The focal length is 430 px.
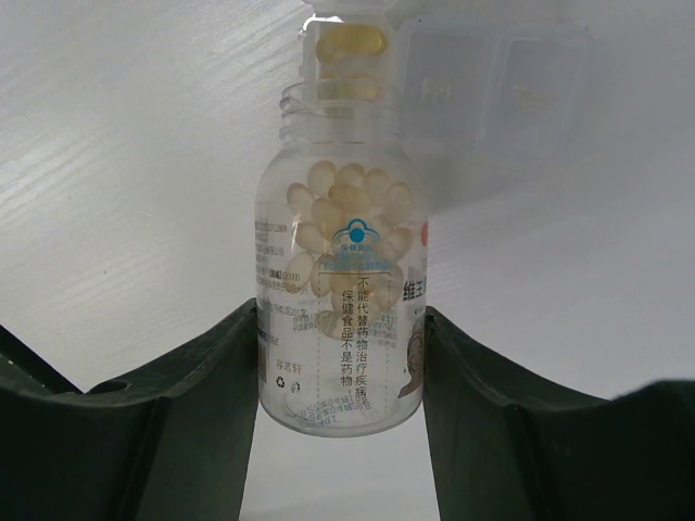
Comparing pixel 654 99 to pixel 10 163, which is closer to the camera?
pixel 654 99

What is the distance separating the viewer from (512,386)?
0.075 meters

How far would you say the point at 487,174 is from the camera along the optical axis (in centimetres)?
16.7

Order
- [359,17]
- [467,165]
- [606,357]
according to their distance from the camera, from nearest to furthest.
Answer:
[359,17]
[467,165]
[606,357]

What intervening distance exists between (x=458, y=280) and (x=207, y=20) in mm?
145

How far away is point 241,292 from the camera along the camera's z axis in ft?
0.688

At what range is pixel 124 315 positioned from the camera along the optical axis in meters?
0.224

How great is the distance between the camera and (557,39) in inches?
5.48

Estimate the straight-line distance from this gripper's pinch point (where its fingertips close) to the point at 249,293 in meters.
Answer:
0.076

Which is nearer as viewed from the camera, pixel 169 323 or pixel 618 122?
pixel 618 122

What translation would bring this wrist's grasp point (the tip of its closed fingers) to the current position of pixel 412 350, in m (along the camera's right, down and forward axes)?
(0.020, 0.006, -0.034)

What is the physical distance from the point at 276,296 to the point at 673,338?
0.209m

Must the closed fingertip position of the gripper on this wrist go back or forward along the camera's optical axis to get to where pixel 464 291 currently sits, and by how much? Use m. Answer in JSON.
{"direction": "forward", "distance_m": 0.052}

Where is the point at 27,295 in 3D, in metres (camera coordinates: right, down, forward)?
(-0.168, 0.019, 0.219)

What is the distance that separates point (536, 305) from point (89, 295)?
0.736ft

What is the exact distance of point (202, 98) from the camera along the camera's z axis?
0.514 feet

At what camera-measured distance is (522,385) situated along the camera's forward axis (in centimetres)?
7.6

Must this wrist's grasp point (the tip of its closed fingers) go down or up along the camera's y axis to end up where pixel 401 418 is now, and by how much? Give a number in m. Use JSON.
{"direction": "down", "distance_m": 0.025}

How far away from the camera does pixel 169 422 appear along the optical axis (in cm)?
7.1

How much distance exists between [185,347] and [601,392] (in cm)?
23.3

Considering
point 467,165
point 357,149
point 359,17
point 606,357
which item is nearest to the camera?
point 357,149

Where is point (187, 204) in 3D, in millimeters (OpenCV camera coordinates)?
(-70, -24, 183)

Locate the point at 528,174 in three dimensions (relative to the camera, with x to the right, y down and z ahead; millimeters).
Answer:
(70, -34, 167)

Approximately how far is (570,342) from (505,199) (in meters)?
0.094

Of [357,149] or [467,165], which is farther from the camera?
[467,165]

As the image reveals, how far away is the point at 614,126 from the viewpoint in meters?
0.154

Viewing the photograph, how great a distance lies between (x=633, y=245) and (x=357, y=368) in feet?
0.477
